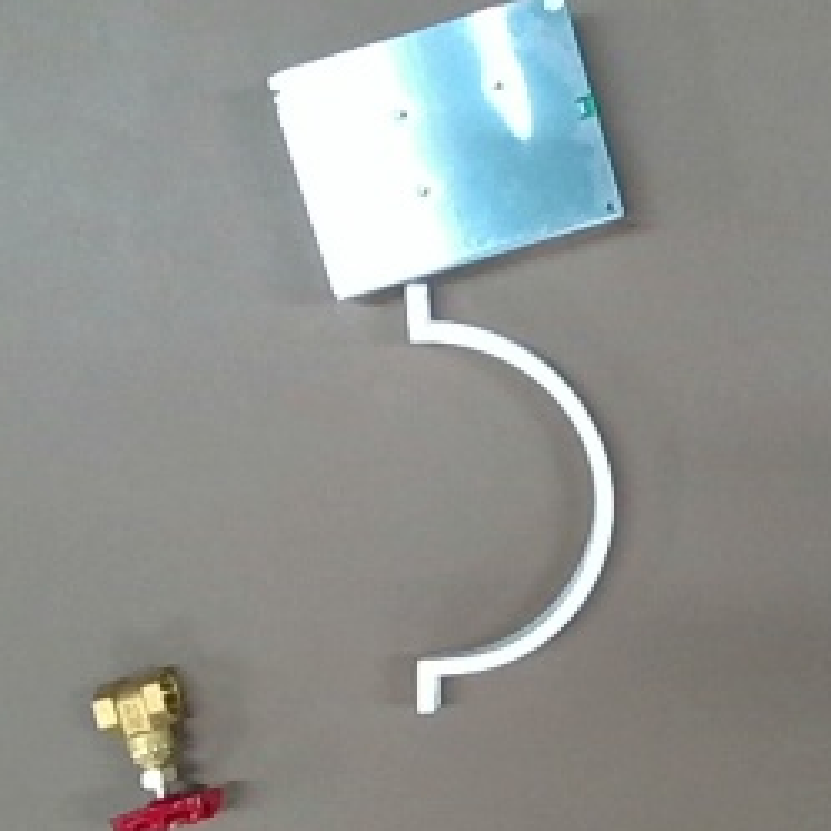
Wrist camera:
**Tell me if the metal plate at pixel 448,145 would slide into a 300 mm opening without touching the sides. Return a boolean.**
true

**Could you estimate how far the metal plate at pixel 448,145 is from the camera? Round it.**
about 0.55 m

